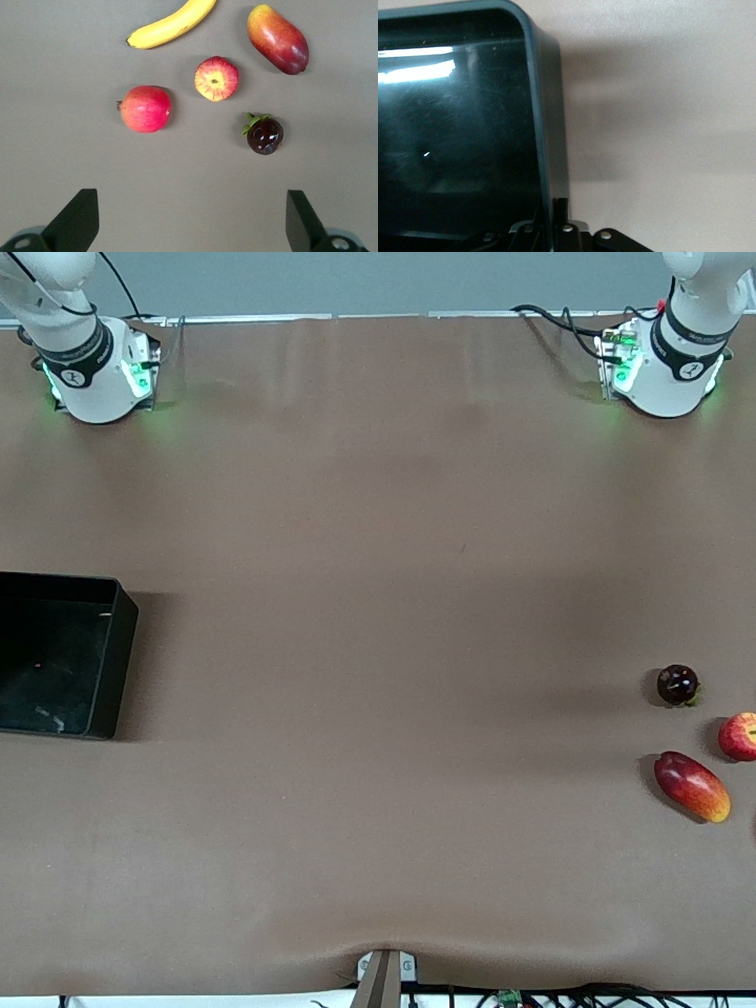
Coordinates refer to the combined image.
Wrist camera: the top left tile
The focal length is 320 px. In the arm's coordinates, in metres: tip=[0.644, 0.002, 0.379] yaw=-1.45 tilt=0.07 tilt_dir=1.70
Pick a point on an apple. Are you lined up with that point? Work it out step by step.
Apple: at (217, 79)
Spot straight below the gripper: (222, 101)
Gap right in the image ≈ -0.004 m
Gap up in the image ≈ 0.043 m
Image right, in the arm's axes = (cos(yaw), sin(yaw)) = (cos(-1.45), sin(-1.45)) = (0.121, -0.993)
Image up, in the arm's axes = (-sin(yaw), cos(yaw)) = (0.993, 0.121)
Move = gap right × image right + gap up × image up = -0.004 × (0.121, -0.993) + 0.043 × (0.993, 0.121) = (0.042, 0.009) m
Goal = tip + move = (0.644, 0.002) + (0.042, 0.009) = (0.686, 0.011) m
Distance to move = √(0.042² + 0.009²) = 0.043 m
Lined up (within 0.02 m)? 0.043 ≥ 0.02, so no
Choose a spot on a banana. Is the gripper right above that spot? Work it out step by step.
Banana: at (181, 15)
Spot straight below the gripper: (222, 101)
Gap right in the image ≈ -0.060 m
Gap up in the image ≈ 0.142 m
Image right, in the arm's axes = (cos(yaw), sin(yaw)) = (cos(-1.45), sin(-1.45)) = (0.121, -0.993)
Image up, in the arm's axes = (-sin(yaw), cos(yaw)) = (0.993, 0.121)
Move = gap right × image right + gap up × image up = -0.060 × (0.121, -0.993) + 0.142 × (0.993, 0.121) = (0.134, 0.077) m
Goal = tip + move = (0.644, 0.002) + (0.134, 0.077) = (0.778, 0.079) m
Distance to move = √(0.134² + 0.077²) = 0.155 m
Lined up (within 0.02 m)? 0.155 ≥ 0.02, so no
